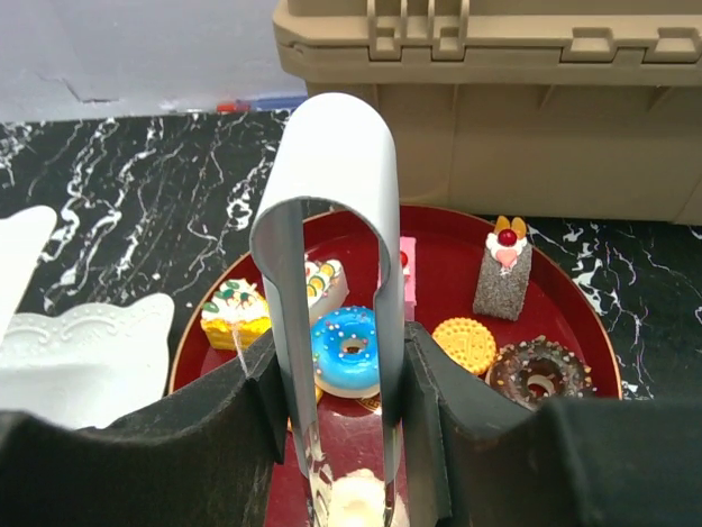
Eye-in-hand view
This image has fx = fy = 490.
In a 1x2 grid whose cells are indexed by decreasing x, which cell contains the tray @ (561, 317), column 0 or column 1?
Column 0.
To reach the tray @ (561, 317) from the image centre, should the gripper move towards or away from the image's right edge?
Towards.
